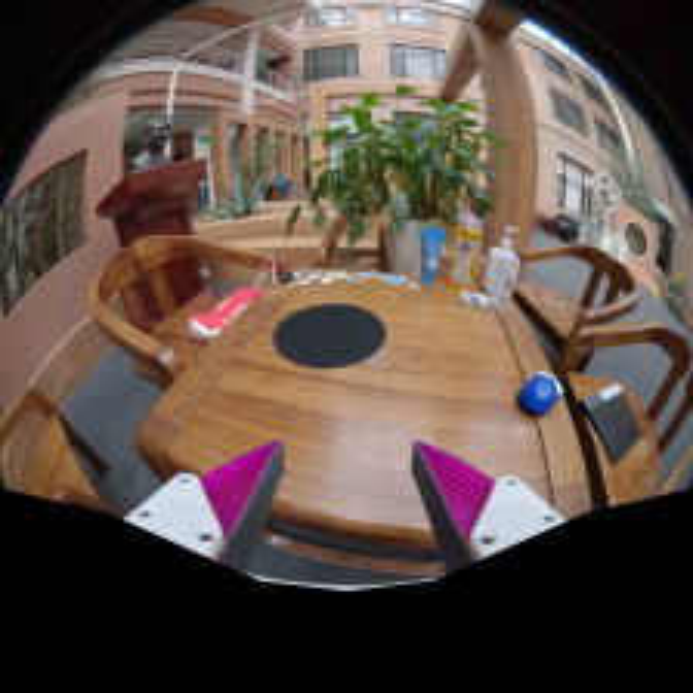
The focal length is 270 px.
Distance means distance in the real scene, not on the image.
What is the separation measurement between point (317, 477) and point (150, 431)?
0.269 meters

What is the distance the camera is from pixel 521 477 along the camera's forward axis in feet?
0.849

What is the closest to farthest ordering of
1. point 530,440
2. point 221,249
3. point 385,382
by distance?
point 530,440
point 385,382
point 221,249

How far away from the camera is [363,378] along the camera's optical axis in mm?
420

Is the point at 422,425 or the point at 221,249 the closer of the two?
the point at 422,425

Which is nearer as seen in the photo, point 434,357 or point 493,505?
point 493,505

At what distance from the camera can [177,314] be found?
975 millimetres

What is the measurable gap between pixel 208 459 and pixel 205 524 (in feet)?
0.909

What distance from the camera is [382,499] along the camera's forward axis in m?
0.262

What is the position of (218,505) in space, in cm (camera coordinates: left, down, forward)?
(5.0, 6.3, 8.3)

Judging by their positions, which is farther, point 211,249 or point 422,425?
point 211,249

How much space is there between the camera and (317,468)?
0.969 ft

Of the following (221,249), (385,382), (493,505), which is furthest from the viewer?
(221,249)

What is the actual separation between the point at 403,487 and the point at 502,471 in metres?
0.132

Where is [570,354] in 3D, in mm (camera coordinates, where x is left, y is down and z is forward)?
(-694, 26, 619)

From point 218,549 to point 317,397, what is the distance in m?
0.331

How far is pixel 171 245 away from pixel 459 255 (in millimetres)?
1079

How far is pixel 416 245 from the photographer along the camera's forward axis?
1.033m

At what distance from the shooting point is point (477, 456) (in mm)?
296

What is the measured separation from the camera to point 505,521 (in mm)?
67

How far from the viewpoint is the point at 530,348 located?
0.464 meters

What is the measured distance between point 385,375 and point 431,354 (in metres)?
0.105

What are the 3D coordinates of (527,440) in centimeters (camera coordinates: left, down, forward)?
(-25.6, 13.5, 30.2)
